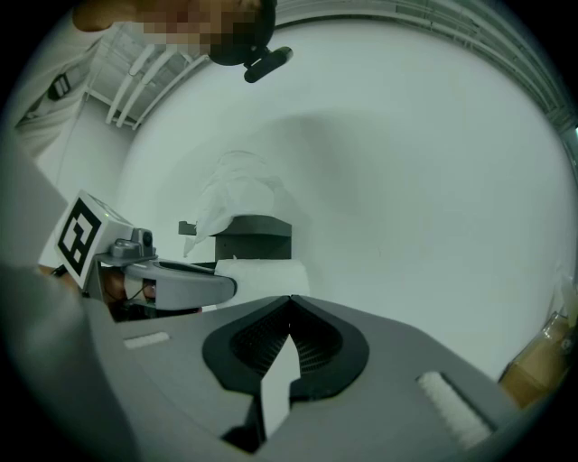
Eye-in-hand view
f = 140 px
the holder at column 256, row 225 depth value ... 14.4 cm.
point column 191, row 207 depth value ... 30.5 cm.
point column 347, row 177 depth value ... 20.7 cm.
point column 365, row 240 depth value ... 19.1 cm.
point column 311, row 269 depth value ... 21.1 cm.
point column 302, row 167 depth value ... 23.0 cm.
